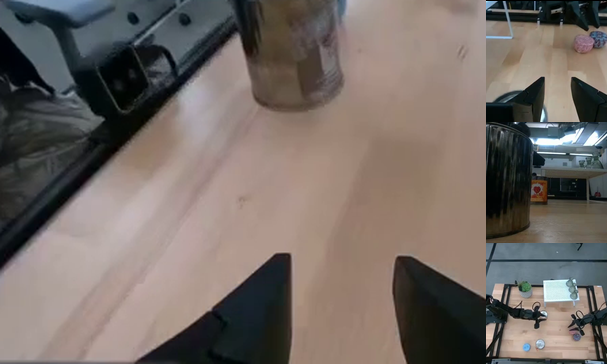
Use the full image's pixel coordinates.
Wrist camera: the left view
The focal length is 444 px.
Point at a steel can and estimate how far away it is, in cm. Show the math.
Location: (287, 33)
Opposite edges: (239, 34), (338, 34)
Apparent size = 338 - 239 = 99 px
Physical size ~ 7.1 cm
Distance = focal length * physical size / apparent size = 444 * 7.1 / 99 = 31.8 cm
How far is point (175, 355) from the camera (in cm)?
6.0
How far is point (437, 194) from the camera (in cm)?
25.9
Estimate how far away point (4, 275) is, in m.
0.259
